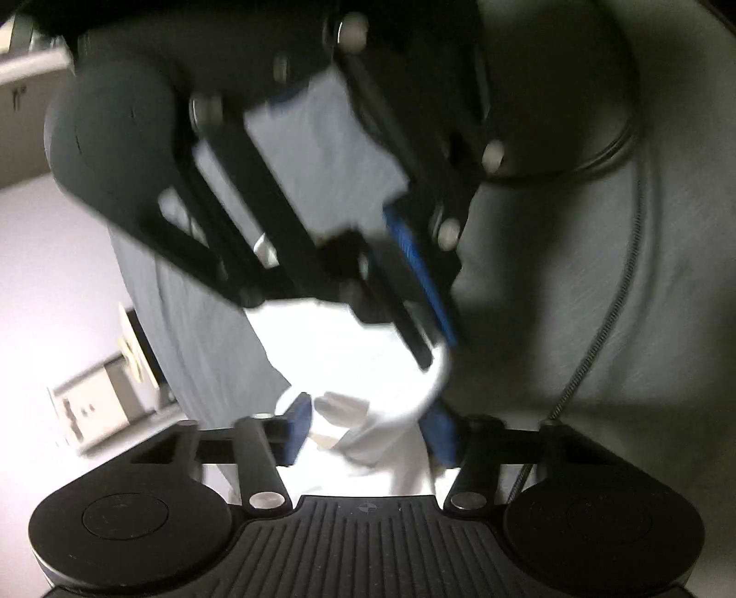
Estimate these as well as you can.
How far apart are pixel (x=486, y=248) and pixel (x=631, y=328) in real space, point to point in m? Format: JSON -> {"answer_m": 0.08}
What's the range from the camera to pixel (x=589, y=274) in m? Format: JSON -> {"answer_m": 0.13}
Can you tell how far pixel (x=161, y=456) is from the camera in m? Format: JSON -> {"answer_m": 0.08}
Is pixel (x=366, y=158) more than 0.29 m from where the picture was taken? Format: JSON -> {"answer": false}
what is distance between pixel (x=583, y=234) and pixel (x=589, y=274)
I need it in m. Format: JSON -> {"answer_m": 0.02}
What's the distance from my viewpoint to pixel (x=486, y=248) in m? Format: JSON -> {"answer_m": 0.16}
